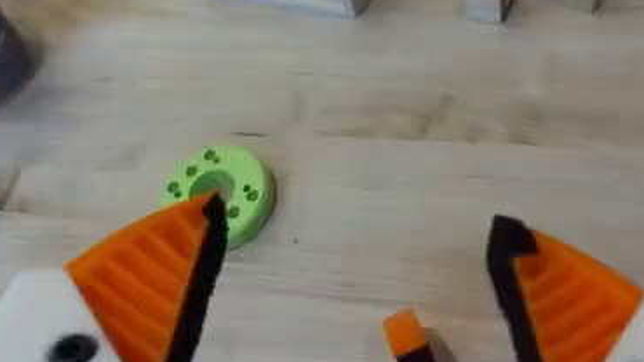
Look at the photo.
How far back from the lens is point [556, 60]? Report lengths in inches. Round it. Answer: 20 inches.
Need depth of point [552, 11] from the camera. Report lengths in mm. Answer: 522 millimeters.
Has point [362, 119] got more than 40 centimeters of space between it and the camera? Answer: Yes.
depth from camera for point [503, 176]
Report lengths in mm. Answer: 456 millimeters.
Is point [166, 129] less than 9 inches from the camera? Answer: No.
